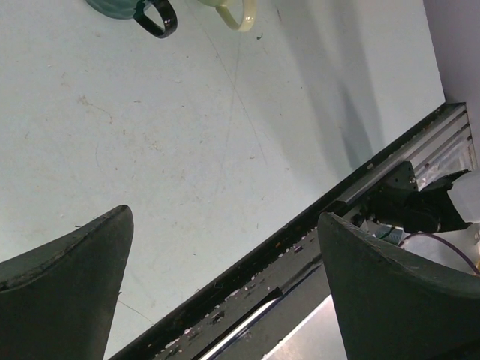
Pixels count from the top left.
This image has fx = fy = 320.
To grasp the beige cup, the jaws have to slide right.
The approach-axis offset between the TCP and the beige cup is 260 mm.
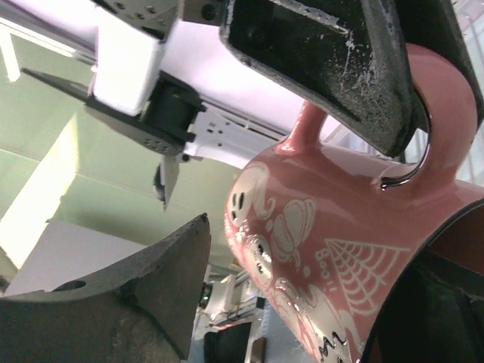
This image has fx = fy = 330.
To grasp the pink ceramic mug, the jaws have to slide right.
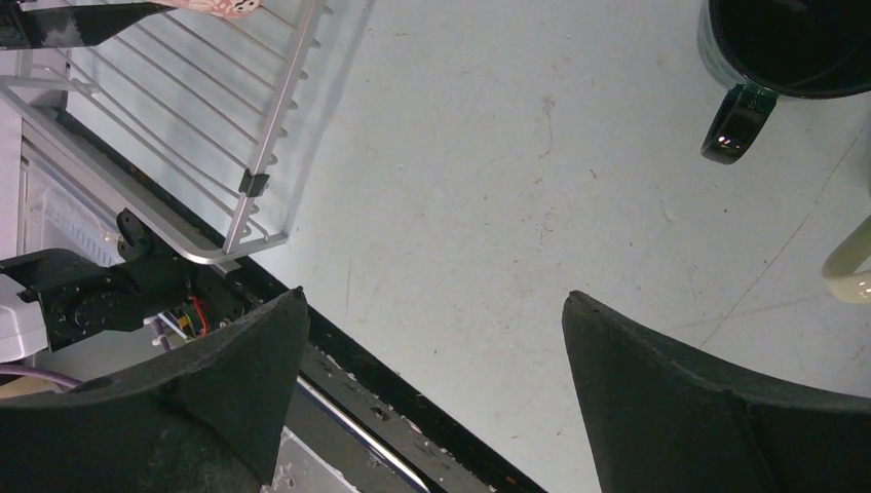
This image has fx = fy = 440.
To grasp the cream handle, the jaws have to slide right.
